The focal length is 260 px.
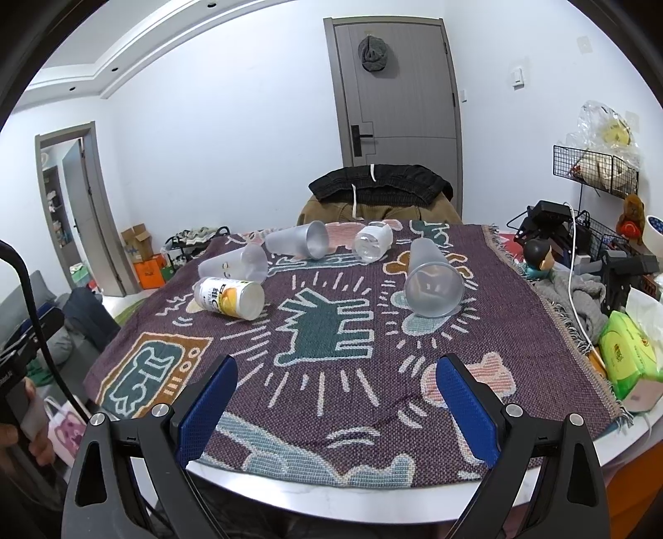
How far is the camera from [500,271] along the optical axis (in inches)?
16.84

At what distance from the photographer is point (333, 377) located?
286 millimetres

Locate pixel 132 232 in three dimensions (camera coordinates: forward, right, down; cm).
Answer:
(207.3, -219.6, -56.5)

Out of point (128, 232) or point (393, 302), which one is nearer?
point (393, 302)

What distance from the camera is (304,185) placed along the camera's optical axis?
182.2cm

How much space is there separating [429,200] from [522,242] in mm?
325

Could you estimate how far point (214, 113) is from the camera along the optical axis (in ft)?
5.030

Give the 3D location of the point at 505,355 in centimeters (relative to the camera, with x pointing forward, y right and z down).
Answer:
(25.9, 21.3, 8.9)

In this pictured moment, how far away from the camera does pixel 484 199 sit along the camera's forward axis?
1.336m

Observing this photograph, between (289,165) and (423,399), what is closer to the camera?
(423,399)

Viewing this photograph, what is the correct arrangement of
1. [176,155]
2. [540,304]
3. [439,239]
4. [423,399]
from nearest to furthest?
[423,399] → [540,304] → [439,239] → [176,155]

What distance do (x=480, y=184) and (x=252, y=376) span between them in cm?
165.0

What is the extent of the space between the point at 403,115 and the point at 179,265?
221.0 cm

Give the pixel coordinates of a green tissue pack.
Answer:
[630,353]

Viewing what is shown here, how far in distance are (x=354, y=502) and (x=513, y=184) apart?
4.426ft

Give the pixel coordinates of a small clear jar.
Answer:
[372, 242]

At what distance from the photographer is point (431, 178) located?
722mm

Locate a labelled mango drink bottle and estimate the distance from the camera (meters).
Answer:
(231, 297), 0.376 meters

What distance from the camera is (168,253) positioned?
1.965 meters

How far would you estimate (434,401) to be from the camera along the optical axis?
236 mm
